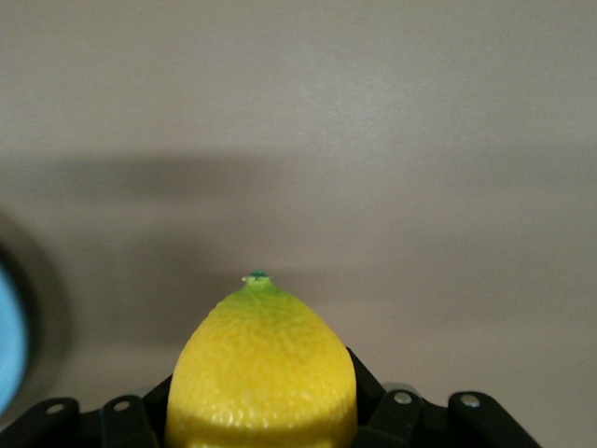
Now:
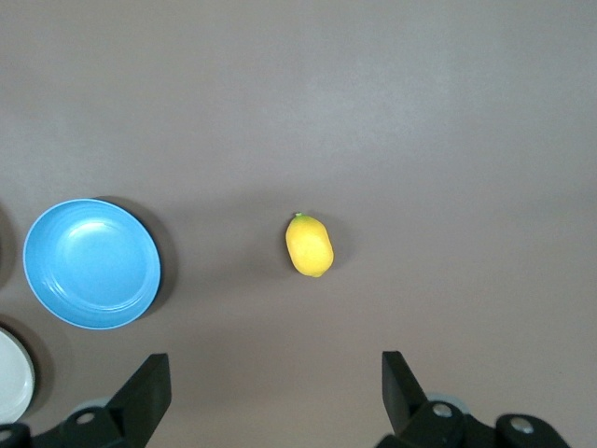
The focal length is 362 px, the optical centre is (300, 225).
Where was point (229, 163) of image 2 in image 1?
[196, 152]
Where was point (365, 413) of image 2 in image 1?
out of view
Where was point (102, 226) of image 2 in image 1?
out of view
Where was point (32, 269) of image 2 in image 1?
out of view
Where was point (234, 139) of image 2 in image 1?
[216, 104]
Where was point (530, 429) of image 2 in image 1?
on the gripper
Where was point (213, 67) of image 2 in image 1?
out of view
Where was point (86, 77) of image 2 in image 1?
out of view
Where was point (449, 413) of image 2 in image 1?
on the gripper
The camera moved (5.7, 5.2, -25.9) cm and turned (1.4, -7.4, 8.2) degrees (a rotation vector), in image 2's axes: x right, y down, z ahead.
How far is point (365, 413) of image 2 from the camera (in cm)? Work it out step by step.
Match in image 1: out of view, so can't triangulate
Depth by eye ≈ 58.5 cm
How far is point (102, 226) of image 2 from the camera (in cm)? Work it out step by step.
Match in image 1: out of view, so can't triangulate
Depth by eye ≈ 52.4 cm
